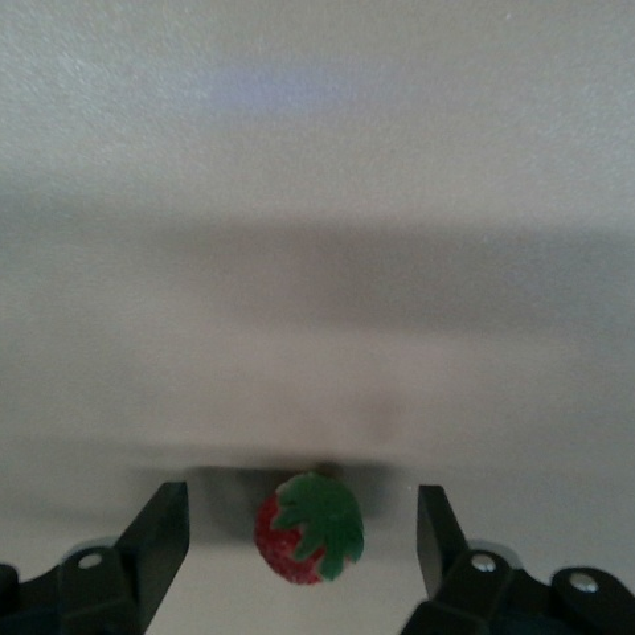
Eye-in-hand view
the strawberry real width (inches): 1.2
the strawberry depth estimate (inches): 5.7
